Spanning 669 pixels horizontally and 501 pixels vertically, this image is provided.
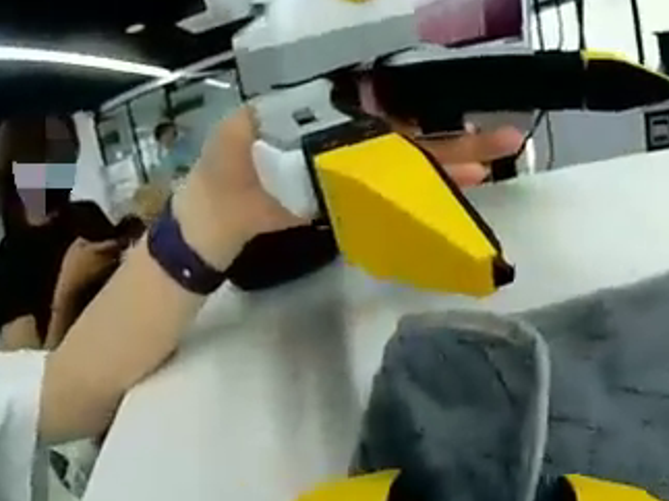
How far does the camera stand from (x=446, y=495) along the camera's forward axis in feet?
0.396

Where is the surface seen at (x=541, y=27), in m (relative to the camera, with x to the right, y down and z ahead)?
(2.506, -3.049, 4.817)

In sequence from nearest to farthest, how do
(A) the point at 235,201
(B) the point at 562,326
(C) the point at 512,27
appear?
(B) the point at 562,326 < (A) the point at 235,201 < (C) the point at 512,27

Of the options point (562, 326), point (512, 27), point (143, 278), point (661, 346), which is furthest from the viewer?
point (512, 27)

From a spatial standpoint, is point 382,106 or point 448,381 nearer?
point 448,381

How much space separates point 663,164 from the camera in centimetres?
40.4

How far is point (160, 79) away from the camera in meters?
5.639

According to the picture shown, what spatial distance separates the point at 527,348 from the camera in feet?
0.473

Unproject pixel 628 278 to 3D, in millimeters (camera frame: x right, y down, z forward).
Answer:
(166, 15, 209)

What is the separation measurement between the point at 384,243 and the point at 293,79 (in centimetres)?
9.0

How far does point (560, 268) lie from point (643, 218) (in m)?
0.109

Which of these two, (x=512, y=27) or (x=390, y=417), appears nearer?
(x=390, y=417)

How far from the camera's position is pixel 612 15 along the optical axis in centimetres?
340.6

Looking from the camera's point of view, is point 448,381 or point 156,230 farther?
point 156,230

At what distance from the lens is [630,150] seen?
172.0 cm

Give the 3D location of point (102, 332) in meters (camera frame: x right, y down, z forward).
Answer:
(-0.163, 0.050, 0.267)

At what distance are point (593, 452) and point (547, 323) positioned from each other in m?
0.086

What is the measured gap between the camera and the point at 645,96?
6.12 inches

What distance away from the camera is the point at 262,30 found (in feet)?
0.507

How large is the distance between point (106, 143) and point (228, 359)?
6.854 metres

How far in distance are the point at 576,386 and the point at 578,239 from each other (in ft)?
0.554

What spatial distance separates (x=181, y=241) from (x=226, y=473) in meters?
0.126

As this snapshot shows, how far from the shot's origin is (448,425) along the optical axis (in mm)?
148
